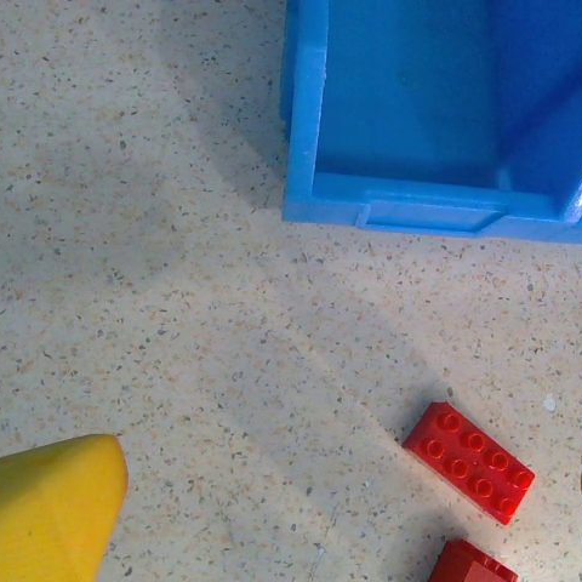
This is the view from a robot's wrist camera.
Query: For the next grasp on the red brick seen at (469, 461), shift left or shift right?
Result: right
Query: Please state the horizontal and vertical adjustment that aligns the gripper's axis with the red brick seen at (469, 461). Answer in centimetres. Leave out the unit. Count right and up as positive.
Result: (6.1, -11.7)
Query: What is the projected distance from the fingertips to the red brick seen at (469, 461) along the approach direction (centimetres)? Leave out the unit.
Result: 11.0
